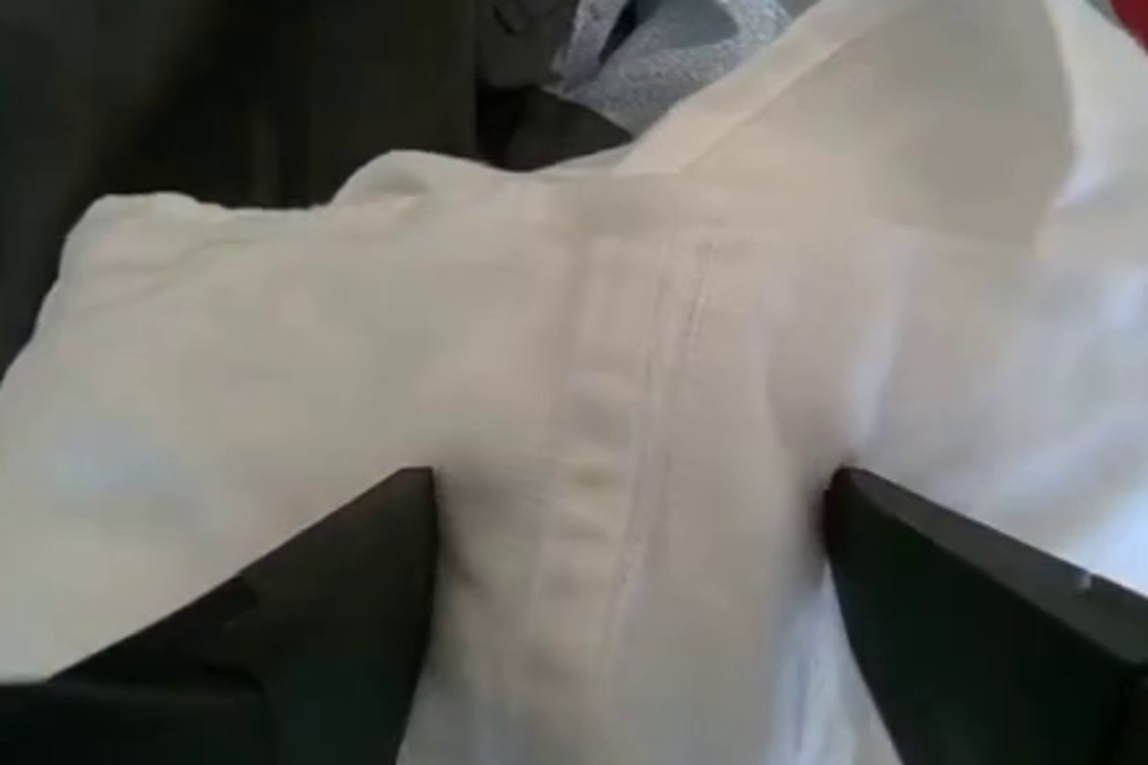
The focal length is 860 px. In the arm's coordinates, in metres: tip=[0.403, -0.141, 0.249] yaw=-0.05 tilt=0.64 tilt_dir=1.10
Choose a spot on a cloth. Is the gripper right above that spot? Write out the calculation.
Cloth: at (622, 506)
Spot straight below the gripper: (635, 520)
Error right in the image ≈ -0.005 m
Error up in the image ≈ 0.001 m
Image right, in the arm's axes = (cos(yaw), sin(yaw)) = (cos(-0.05), sin(-0.05)) = (0.999, -0.050)
Image up, in the arm's axes = (-sin(yaw), cos(yaw)) = (0.050, 0.999)
Move = error right × image right + error up × image up = -0.005 × (0.999, -0.050) + 0.001 × (0.050, 0.999) = (-0.005, 0.001) m
New position = tip + move = (0.403, -0.141) + (-0.005, 0.001) = (0.398, -0.140) m
Length of the move = √((-0.005)² + 0.001²) = 0.005 m
Lined up (within 0.02 m)? 0.005 < 0.02, so yes
